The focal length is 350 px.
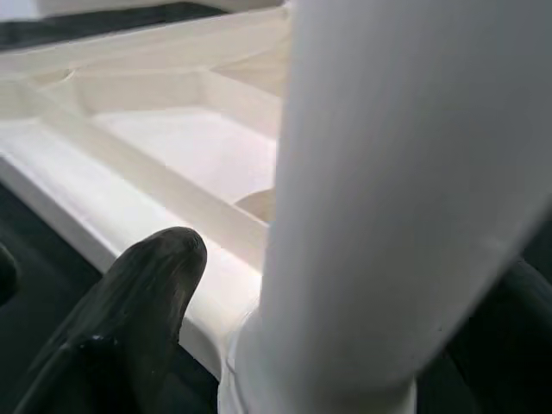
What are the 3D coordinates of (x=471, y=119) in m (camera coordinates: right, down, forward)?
(0.032, -0.014, 0.057)

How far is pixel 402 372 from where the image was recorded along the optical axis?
2.64 inches

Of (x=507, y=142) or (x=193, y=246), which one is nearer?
(x=507, y=142)

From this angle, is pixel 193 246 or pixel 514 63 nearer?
pixel 514 63

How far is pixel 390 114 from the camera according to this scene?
0.062 m

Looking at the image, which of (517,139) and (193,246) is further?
(193,246)

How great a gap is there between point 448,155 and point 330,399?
5.1 centimetres

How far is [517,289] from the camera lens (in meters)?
0.064

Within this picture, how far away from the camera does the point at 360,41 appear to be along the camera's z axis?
6.3cm

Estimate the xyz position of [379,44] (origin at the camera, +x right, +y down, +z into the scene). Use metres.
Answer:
(0.018, -0.027, 0.060)

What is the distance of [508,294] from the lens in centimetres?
6.5

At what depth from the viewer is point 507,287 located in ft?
0.215

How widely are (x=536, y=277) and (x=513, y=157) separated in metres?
0.025

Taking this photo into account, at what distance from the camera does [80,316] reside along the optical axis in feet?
0.200

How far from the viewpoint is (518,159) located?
60mm

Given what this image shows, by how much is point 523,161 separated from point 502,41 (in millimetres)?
22

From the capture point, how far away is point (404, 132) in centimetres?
6.1

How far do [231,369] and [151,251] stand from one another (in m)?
0.036

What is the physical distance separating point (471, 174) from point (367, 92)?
2.3cm

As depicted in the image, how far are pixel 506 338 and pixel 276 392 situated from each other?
0.150ft

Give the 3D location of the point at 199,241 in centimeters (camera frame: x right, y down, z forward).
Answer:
(-1.9, 1.0, 8.6)
